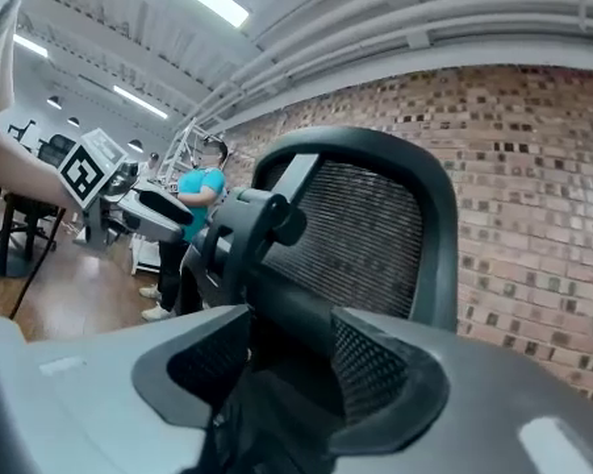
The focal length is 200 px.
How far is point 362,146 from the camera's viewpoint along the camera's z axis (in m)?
0.16

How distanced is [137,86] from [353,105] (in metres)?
4.58

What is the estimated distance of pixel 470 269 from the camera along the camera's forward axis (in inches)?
24.41

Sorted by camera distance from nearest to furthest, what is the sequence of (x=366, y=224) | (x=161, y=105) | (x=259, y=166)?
(x=366, y=224) < (x=259, y=166) < (x=161, y=105)

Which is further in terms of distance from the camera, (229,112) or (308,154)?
(229,112)

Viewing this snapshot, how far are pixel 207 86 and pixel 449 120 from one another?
132.45 inches

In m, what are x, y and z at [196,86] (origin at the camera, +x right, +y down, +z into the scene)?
(-1.613, -2.375, 2.405)

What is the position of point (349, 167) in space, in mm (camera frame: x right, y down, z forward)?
(50, -63, 174)

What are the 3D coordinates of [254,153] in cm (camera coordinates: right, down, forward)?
(-42.8, -84.1, 186.1)

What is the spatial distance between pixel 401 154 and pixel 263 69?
7.492 feet

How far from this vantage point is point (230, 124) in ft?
8.57

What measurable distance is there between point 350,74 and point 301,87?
564 mm

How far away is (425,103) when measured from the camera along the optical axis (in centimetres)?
83.9

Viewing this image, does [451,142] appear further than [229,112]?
No

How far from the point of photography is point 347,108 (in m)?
1.20

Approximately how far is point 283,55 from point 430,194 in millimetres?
2332

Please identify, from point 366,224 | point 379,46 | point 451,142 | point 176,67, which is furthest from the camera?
point 176,67

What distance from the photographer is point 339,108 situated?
124.6 cm

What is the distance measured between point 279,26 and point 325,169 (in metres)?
2.15

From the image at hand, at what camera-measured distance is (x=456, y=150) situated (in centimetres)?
71.3

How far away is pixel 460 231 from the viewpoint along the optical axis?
0.67 meters

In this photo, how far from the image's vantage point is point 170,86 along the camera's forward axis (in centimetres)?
217.1

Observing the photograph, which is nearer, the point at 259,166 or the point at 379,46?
the point at 259,166
